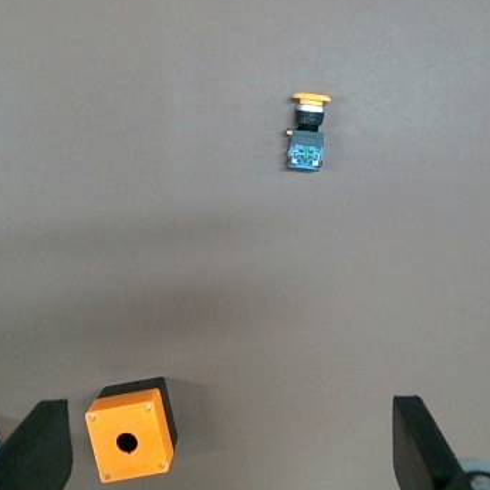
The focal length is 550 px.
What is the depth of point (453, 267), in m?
0.60
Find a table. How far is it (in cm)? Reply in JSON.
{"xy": [229, 455], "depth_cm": 62.7}
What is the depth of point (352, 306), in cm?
60.6
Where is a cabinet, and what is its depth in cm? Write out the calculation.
Position in the image: (131, 428)
Endpoints: (123, 385), (138, 478)
Span in pixels = √((138 − 123)² + (478 − 385)²) = 94 px
Actual span ≈ 9.6 cm
Depth = focal length × actual span / span in pixels = 550 × 9.6 / 94 = 56.2 cm
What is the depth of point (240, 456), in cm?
62.7
